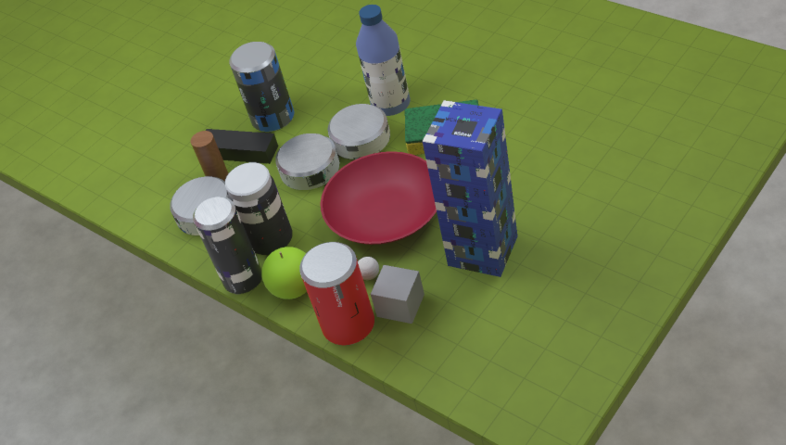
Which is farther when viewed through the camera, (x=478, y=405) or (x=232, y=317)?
(x=232, y=317)

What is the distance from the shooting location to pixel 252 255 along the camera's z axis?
4.244 ft

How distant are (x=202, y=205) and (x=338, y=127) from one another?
10.88 inches

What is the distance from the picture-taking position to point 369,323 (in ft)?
4.04

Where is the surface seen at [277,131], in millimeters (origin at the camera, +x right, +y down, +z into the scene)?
(-170, -134, 1517)

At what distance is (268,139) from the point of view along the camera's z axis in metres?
1.47

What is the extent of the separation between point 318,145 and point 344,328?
324mm

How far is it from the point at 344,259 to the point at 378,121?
12.98 inches

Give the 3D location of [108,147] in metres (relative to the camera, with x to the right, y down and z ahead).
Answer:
(-0.428, -0.112, 1.557)

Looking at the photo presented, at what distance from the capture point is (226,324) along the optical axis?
226.6 cm

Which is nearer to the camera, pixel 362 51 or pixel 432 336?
pixel 432 336

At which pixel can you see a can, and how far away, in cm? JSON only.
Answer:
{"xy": [228, 245], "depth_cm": 124.8}

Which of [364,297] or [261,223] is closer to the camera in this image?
[364,297]

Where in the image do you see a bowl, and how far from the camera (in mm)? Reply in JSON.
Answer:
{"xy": [379, 198], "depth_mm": 1386}

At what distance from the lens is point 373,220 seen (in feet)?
4.47

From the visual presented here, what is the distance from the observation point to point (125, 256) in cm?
245.7

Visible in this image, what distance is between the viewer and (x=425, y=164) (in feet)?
4.52

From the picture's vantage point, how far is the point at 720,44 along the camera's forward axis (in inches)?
58.28

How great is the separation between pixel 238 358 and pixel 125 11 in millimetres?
784
